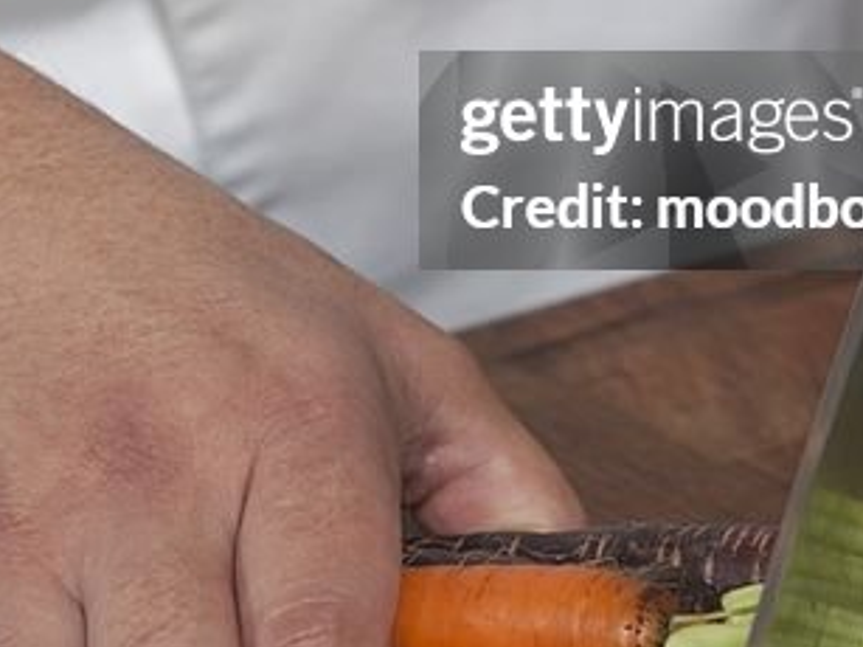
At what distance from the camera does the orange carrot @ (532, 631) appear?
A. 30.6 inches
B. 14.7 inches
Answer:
A
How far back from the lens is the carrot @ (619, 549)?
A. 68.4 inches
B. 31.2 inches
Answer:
B
